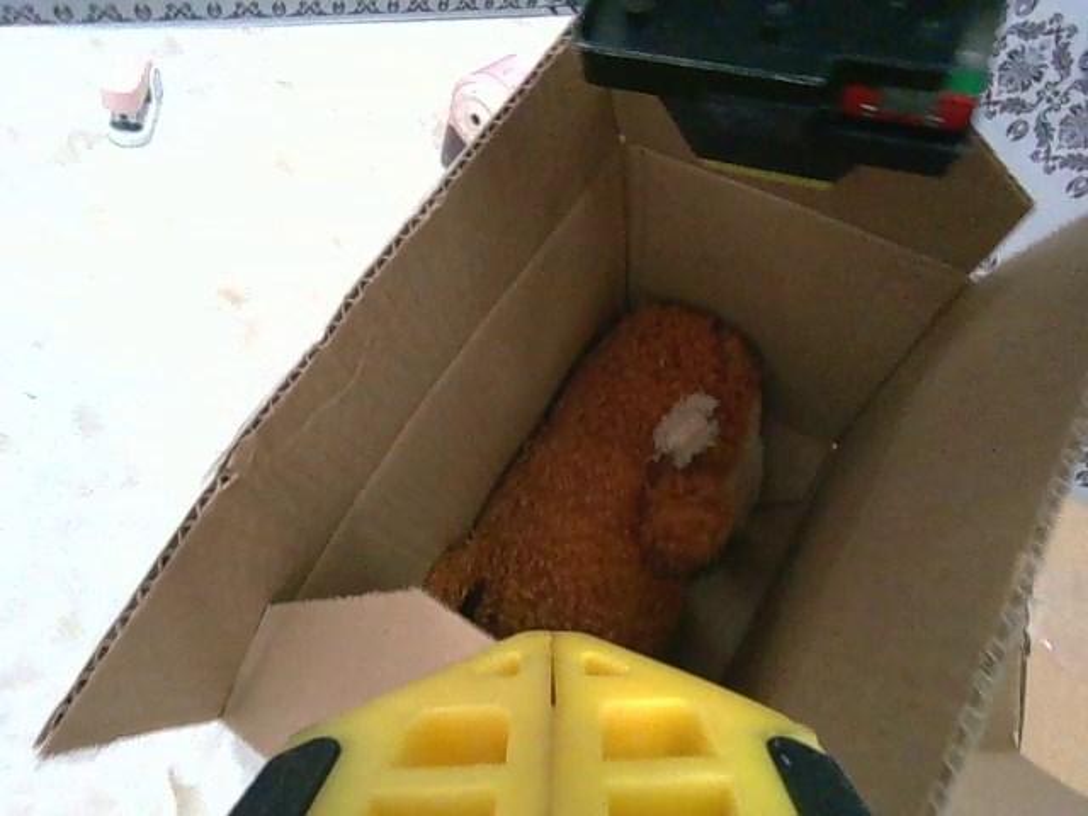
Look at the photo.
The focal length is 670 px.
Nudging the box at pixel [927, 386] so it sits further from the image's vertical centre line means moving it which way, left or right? Right
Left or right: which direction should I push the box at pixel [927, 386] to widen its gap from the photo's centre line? Right
